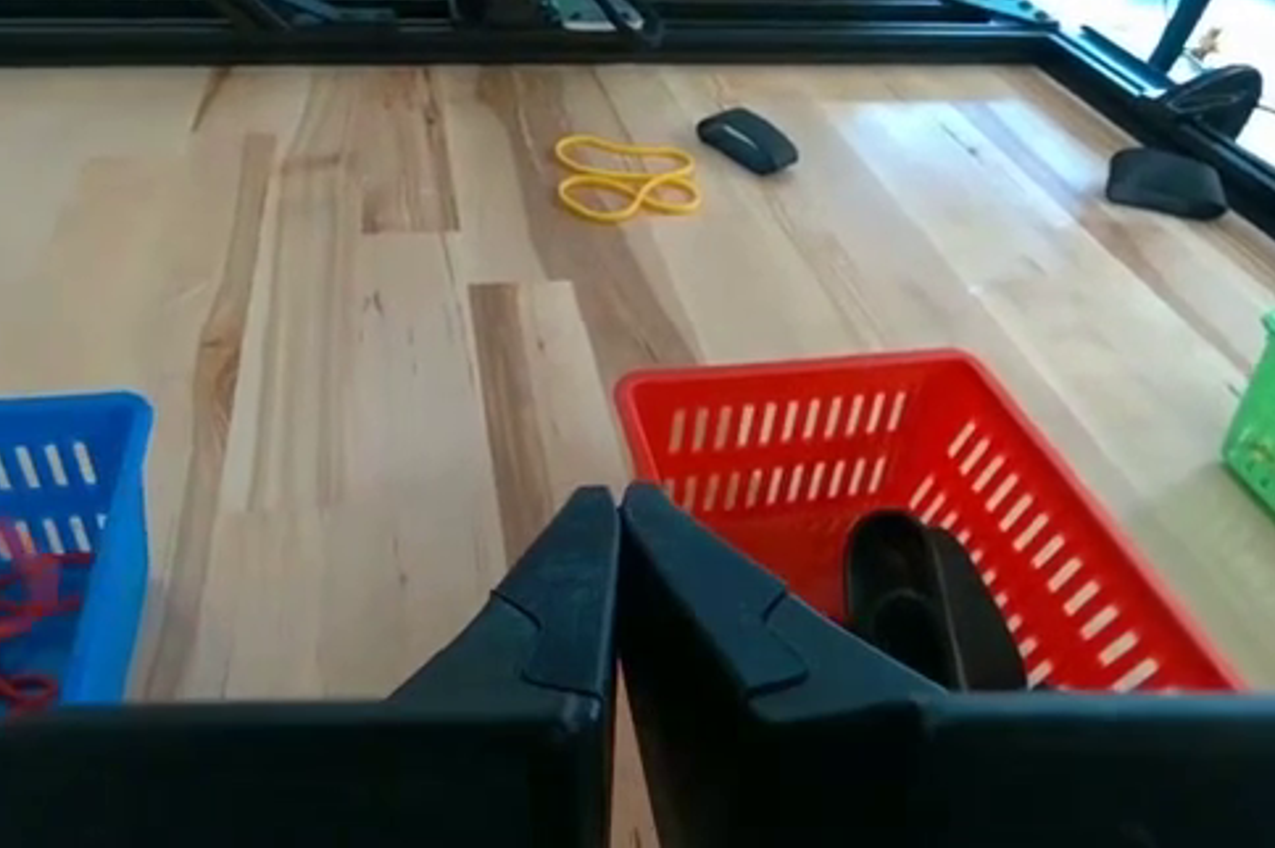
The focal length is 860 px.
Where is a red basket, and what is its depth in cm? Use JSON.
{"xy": [799, 443], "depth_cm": 26.0}
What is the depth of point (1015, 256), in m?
0.401
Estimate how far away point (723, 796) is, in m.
0.063
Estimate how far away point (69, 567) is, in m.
0.239
